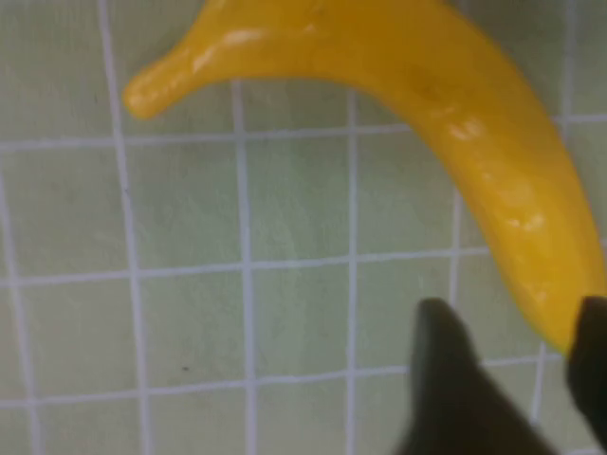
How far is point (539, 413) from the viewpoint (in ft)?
0.896

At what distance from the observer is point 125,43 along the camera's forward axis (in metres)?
0.197

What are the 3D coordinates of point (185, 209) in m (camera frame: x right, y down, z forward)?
(-0.043, -0.012, 0.215)

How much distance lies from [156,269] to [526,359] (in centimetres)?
16.9

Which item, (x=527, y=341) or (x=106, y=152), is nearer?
(x=106, y=152)

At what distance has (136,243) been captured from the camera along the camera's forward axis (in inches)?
8.48

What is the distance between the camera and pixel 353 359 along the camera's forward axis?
0.246 m

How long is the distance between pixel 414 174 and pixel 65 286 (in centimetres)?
14.0

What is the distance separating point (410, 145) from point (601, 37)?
8.7 centimetres

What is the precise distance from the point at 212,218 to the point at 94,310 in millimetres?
57

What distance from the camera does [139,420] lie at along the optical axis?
0.235 meters

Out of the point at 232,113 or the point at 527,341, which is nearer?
the point at 232,113

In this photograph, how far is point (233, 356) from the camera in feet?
0.771

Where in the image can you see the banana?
(455, 124)

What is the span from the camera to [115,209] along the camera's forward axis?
0.692ft

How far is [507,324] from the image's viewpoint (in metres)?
0.256

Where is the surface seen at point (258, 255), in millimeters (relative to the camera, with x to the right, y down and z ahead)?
(-17, 6, 225)
